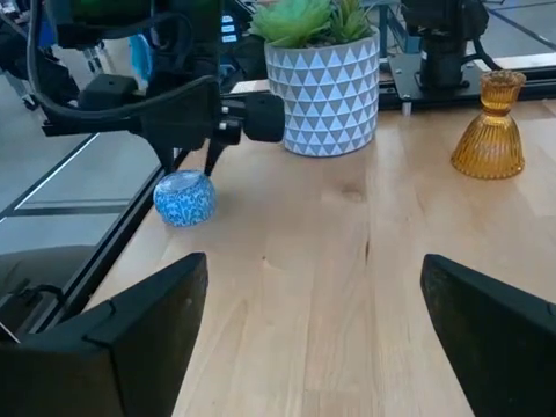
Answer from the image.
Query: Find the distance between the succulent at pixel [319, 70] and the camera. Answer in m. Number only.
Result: 0.383
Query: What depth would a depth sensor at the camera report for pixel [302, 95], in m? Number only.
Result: 0.404
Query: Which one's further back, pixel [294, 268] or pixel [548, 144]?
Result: pixel [548, 144]
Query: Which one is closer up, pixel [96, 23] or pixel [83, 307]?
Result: pixel [96, 23]
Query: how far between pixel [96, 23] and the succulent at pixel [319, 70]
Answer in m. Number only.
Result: 0.208
